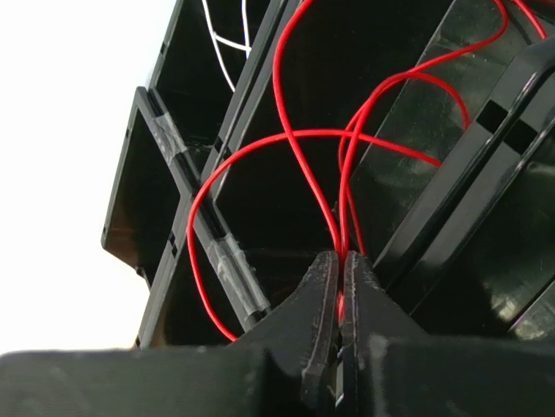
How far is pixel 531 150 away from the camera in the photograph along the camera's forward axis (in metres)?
0.11

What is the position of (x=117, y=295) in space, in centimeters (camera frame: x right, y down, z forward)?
(-15.8, 8.7, 49.7)

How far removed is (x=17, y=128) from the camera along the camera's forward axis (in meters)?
0.34

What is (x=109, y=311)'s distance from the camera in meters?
0.51

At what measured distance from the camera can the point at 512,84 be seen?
112mm

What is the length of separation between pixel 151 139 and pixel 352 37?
0.19 metres

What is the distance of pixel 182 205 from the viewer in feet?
0.84

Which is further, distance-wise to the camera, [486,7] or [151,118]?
[151,118]

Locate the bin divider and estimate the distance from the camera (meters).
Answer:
(236, 269), 0.214 meters

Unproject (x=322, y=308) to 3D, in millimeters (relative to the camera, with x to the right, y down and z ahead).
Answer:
(10, 21, 98)

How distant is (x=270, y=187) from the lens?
0.812 ft

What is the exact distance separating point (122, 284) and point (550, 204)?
1.426 feet

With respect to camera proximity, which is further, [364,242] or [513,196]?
[364,242]

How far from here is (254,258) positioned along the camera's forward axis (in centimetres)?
22.4

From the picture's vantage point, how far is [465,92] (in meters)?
0.21

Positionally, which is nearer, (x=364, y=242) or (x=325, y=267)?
(x=325, y=267)

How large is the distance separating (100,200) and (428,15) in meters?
0.30

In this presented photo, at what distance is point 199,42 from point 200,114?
0.04m
